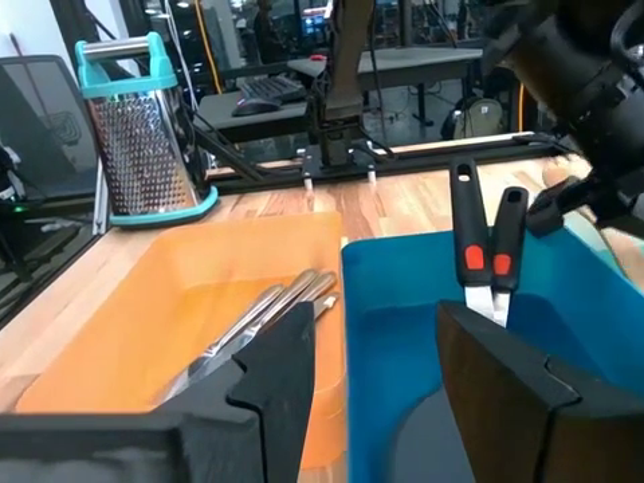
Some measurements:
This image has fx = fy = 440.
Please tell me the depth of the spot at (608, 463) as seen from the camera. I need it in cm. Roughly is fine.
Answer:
5 cm
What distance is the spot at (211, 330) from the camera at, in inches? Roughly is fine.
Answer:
16 in
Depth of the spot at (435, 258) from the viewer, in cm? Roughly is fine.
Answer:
38 cm
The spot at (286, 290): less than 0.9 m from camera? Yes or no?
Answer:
Yes
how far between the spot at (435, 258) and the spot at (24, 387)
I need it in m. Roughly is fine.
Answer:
0.36 m
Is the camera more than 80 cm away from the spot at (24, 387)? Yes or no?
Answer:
No
